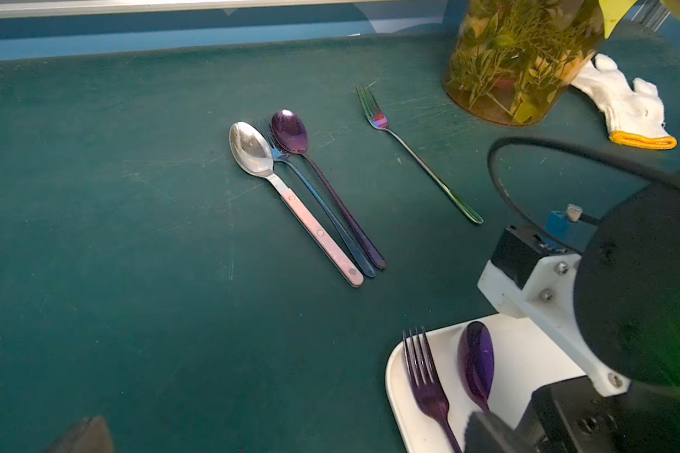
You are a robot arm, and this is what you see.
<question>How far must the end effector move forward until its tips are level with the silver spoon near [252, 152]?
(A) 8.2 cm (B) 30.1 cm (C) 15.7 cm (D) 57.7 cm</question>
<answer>B</answer>
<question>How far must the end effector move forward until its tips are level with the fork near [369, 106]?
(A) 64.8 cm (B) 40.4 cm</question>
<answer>B</answer>
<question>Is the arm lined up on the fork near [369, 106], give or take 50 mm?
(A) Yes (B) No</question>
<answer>B</answer>
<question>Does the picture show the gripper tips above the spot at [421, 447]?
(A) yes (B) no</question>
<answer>A</answer>
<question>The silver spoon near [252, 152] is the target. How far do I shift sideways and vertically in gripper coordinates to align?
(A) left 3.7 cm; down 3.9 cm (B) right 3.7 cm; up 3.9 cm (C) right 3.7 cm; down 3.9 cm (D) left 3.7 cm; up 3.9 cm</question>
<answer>A</answer>
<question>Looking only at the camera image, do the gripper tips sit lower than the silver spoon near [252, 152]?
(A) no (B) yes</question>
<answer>B</answer>
